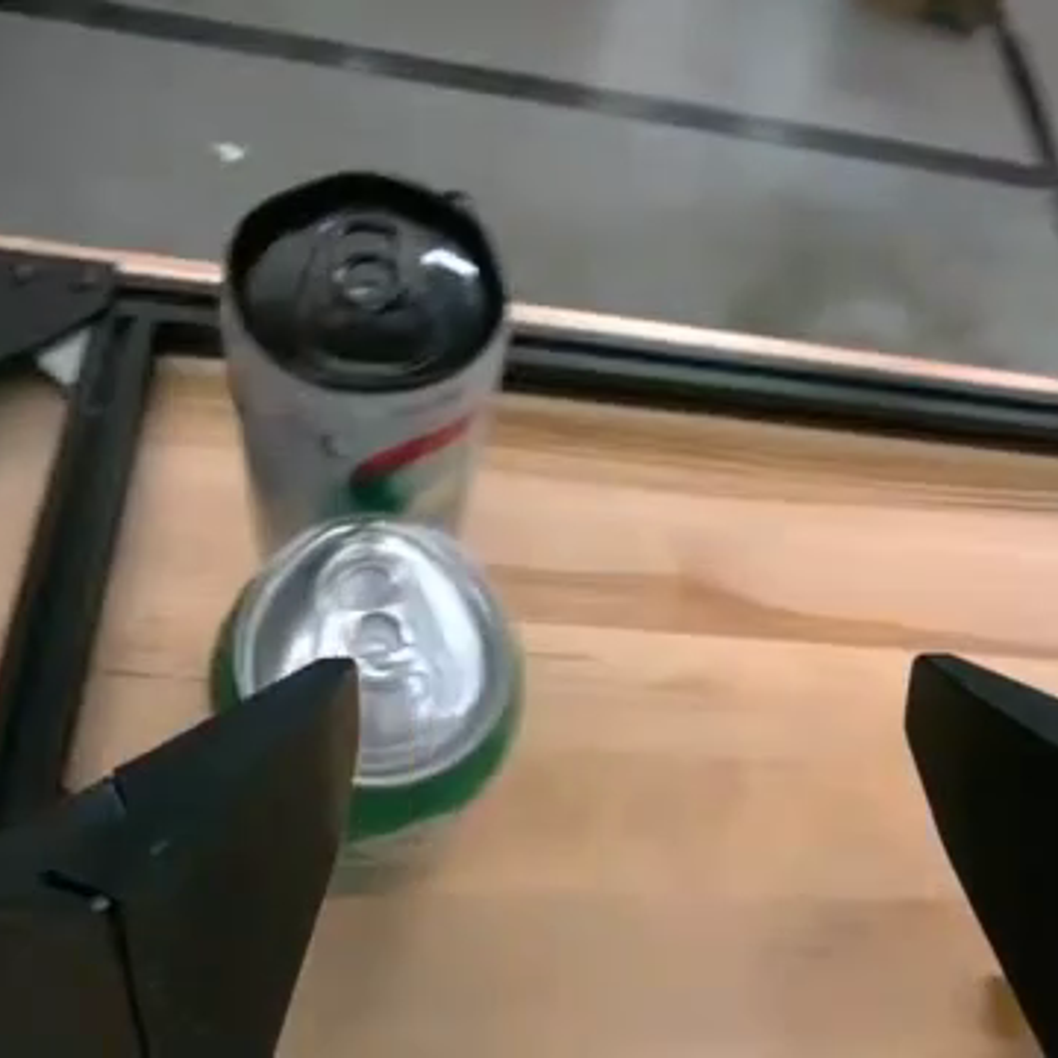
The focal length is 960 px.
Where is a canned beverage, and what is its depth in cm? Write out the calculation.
Position in the image: (362, 283)
Edges: (230, 371), (504, 340)
Size in the image = √((504 − 230)² + (371 − 340)²) = 276 px
True size ≈ 5.5 cm
Depth = focal length × true size / size in the image = 960 × 5.5 / 276 = 19.1 cm
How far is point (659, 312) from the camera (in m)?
1.566
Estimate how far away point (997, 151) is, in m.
2.013
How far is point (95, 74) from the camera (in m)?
1.560
